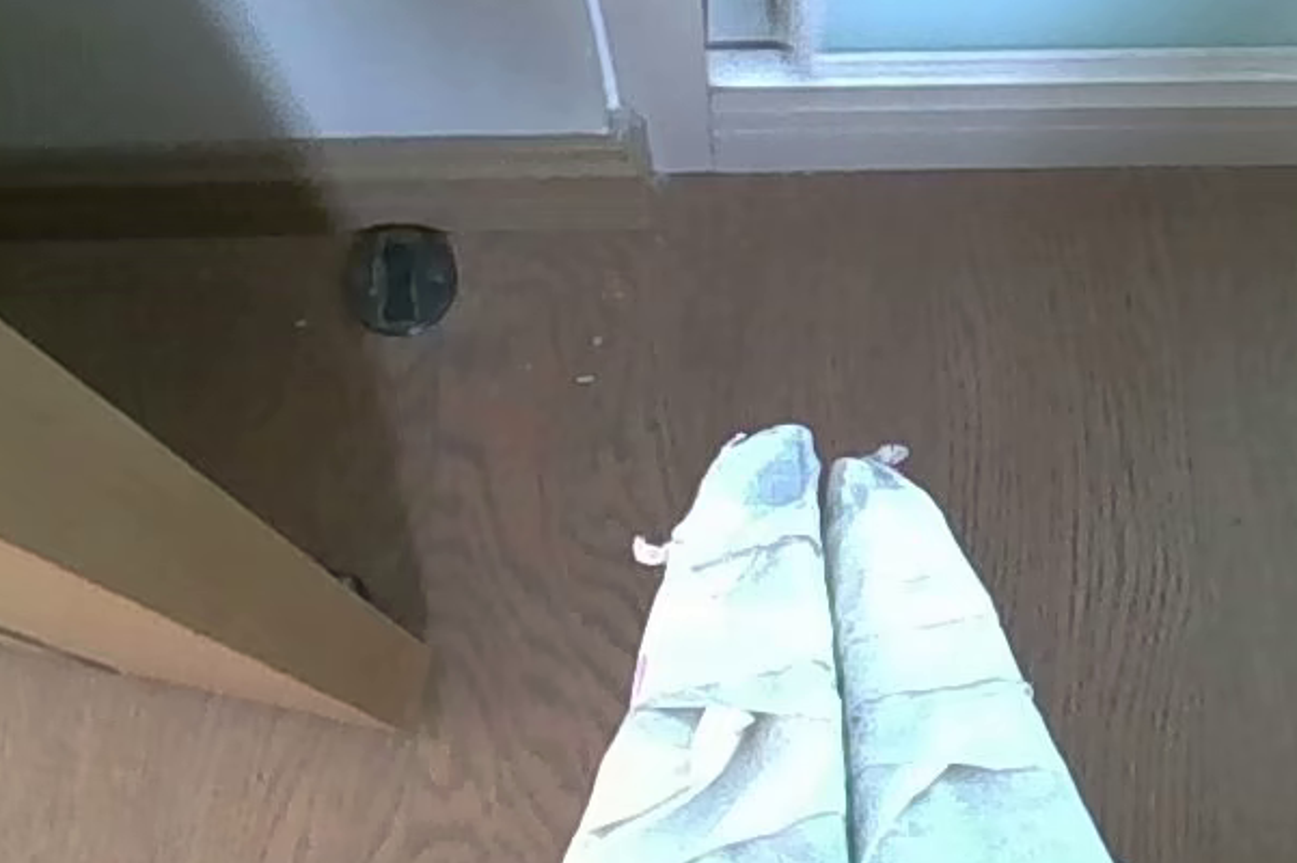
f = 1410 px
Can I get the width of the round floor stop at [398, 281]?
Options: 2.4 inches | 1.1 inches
2.4 inches

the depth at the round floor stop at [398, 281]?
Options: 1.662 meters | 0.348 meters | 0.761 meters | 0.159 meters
0.761 meters

